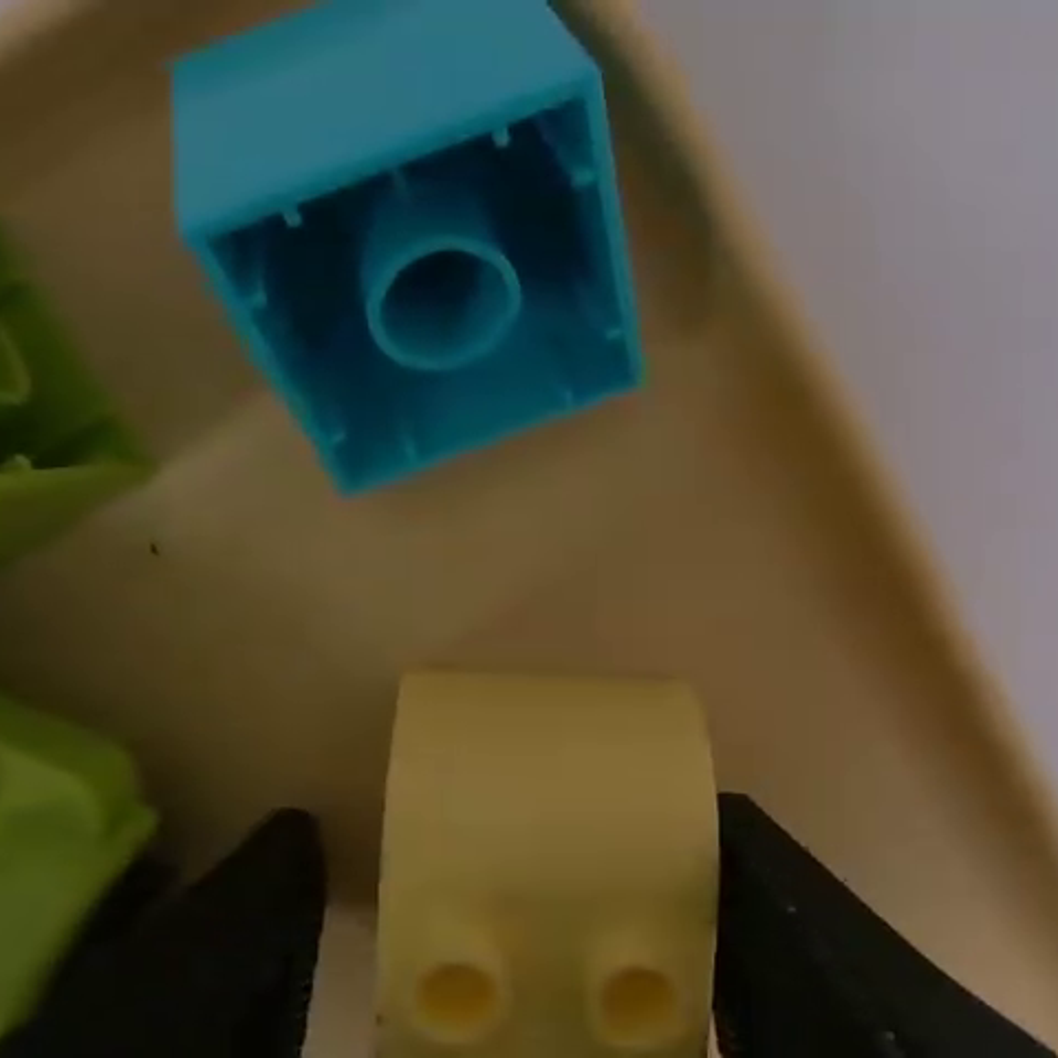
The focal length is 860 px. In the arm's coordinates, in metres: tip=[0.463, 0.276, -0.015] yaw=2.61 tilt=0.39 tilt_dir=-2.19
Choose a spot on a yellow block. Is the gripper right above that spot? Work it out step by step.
Yellow block: at (549, 847)
Going straight down, the gripper lands at: (514, 849)
Error right in the image ≈ 0.003 m
Error up in the image ≈ 0.005 m
Image right, in the arm's axes = (cos(yaw), sin(yaw)) = (cos(2.61), sin(2.61)) = (-0.862, 0.507)
Image up, in the arm's axes = (-sin(yaw), cos(yaw)) = (-0.507, -0.862)
Move = error right × image right + error up × image up = 0.003 × (-0.862, 0.507) + 0.005 × (-0.507, -0.862) = (-0.005, -0.003) m
Target = tip + move = (0.463, 0.276) + (-0.005, -0.003) = (0.458, 0.273) m
Length of the move = √((-0.005)² + (-0.003)²) = 0.006 m
Lined up (within 0.02 m)? 0.006 < 0.02, so yes
